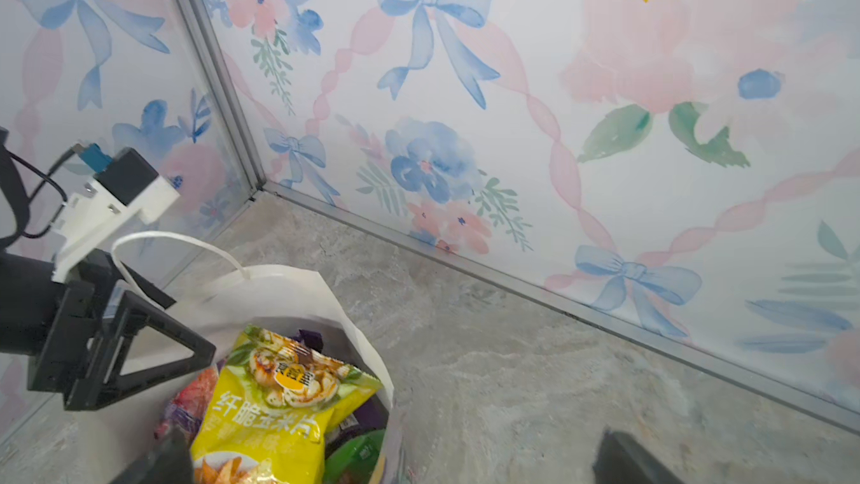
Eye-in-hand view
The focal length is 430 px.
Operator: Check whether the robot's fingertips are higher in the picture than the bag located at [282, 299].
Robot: Nope.
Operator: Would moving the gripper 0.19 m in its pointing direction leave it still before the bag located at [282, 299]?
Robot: Yep
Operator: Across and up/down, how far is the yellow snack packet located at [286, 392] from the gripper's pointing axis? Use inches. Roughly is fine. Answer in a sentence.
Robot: Aligning the claw with the yellow snack packet located at [286, 392] in gripper coordinates takes 3 in left and 7 in down.
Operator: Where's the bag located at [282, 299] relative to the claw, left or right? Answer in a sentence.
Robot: Compared with the jaws, the bag located at [282, 299] is off to the left.
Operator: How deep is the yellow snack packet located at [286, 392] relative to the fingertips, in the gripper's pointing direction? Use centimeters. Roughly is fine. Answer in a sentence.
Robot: The axial distance from the jaws to the yellow snack packet located at [286, 392] is 18 cm.
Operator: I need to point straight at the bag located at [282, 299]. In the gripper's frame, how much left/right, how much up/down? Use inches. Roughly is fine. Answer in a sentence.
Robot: The in-plane displacement from the gripper axis to the bag located at [282, 299] amounts to 4 in left and 6 in down.
